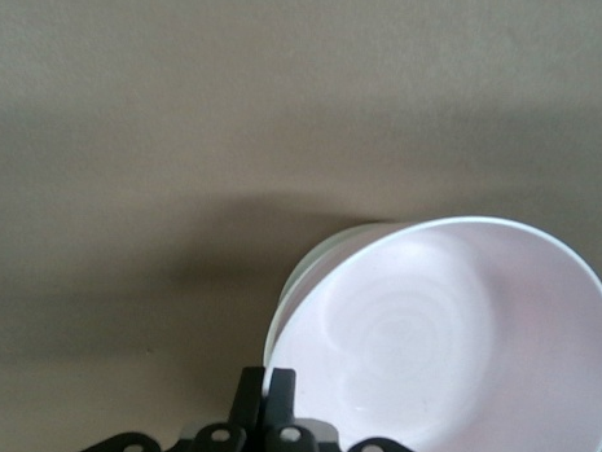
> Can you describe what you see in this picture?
A pale pinkish-white bowl is at the tips of my black gripper, with a plain brownish surface behind it.
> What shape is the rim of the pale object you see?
Its rim is round.
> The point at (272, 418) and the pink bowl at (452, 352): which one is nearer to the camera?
point at (272, 418)
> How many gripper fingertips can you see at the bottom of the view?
I can see two fingertips.
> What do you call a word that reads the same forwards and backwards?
It is called a palindrome.
